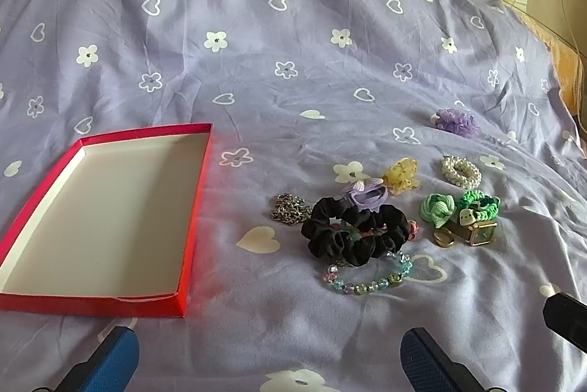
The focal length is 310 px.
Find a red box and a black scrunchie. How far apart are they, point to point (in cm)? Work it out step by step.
Red box: at (103, 240), depth ~ 27.9 cm
Black scrunchie: at (387, 221), depth ~ 25.0 cm
Difference across the image ~ 26.5 cm
Depth difference = 27.9 - 25.0 = 2.9 cm
Total distance = sqrt(difference across the image**2 + depth difference**2) = sqrt(26.5**2 + 2.9**2) = 26.7 cm
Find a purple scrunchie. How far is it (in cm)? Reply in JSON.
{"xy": [460, 123], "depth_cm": 41.9}
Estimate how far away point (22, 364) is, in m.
0.175
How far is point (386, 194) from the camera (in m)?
0.305
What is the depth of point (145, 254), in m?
0.265
